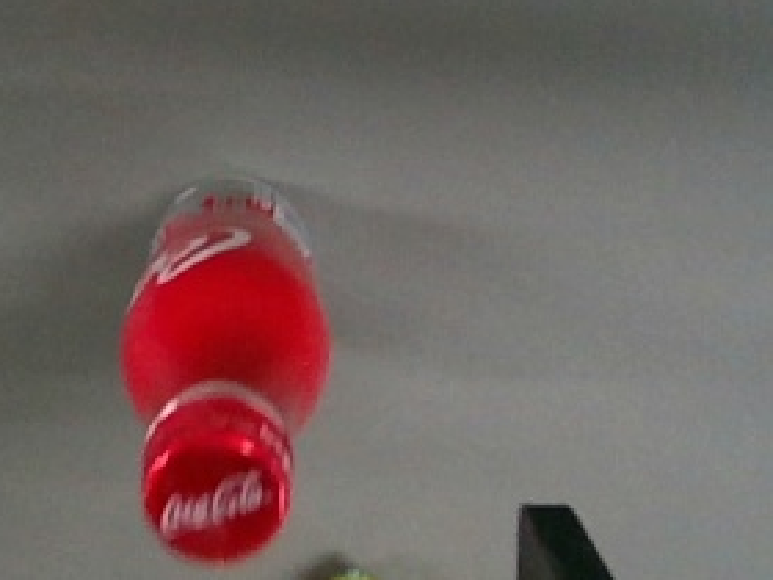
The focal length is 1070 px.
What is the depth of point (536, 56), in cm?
35.8
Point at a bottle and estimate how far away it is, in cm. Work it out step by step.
Location: (224, 324)
Endpoints: (125, 371), (324, 371)
Size in the image = 324 − 125 = 199 px
Physical size ≈ 4.6 cm
Distance = focal length × physical size ÷ size in the image = 1070 × 4.6 ÷ 199 = 24.7 cm
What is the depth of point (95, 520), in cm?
38.0
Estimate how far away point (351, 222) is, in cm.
36.5
